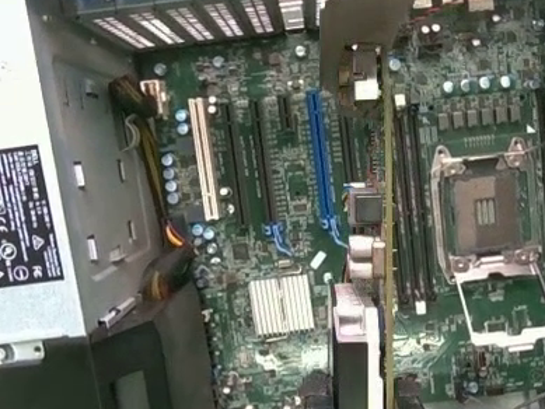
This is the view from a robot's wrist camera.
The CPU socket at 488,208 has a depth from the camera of 15.4 inches.
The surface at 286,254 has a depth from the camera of 16.0 inches.
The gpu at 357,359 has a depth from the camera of 5.0 inches.
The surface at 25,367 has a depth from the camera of 10.9 inches.
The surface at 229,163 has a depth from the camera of 15.9 inches.
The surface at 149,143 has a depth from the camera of 15.4 inches.
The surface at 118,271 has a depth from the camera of 12.8 inches.
